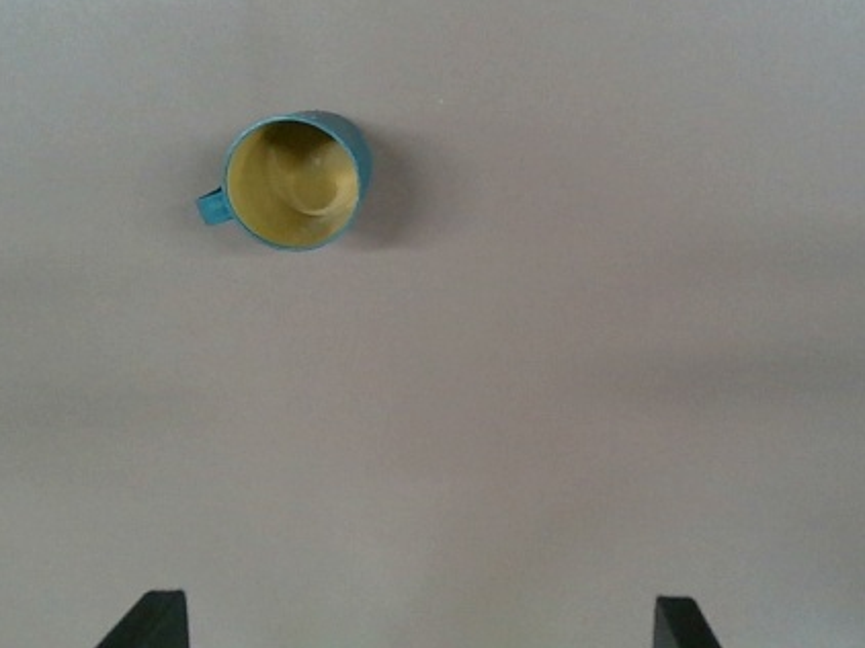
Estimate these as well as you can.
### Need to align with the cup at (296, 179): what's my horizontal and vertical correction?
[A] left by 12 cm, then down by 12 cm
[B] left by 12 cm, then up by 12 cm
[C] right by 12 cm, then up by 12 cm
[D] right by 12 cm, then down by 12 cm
B

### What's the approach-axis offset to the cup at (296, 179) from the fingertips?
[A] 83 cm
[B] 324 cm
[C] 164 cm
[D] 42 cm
D

